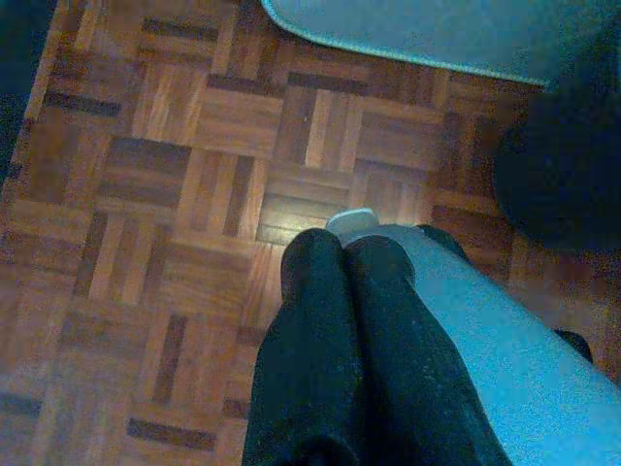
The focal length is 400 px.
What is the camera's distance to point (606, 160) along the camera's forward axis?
0.33 m

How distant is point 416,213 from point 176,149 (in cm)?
37.4

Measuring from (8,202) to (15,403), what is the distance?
11.50 inches

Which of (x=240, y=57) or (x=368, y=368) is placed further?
(x=240, y=57)

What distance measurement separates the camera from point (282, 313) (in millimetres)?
69

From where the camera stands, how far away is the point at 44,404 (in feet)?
1.80

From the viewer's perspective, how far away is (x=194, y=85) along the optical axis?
60.6cm

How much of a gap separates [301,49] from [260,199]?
24.6 cm

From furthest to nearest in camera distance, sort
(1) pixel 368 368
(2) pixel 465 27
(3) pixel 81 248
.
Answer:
(3) pixel 81 248 > (2) pixel 465 27 > (1) pixel 368 368

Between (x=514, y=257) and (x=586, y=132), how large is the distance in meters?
0.26

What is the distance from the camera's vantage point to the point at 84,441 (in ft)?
1.77

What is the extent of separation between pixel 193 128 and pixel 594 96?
0.50 meters

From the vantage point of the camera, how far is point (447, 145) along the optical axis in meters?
0.59

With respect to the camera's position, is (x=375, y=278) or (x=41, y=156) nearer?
(x=375, y=278)

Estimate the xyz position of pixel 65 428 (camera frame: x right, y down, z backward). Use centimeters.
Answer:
(-34.5, 27.3, -54.3)

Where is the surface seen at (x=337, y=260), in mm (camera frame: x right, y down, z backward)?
(5, 6, -84)

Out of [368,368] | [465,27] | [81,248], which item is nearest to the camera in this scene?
[368,368]

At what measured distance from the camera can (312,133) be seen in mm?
594

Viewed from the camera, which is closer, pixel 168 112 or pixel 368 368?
pixel 368 368

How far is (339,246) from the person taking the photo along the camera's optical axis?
0.309 ft

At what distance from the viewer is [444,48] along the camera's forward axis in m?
0.56

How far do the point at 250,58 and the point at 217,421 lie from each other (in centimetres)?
53.9

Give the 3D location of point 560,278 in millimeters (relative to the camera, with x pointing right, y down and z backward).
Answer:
(359, 65, -564)
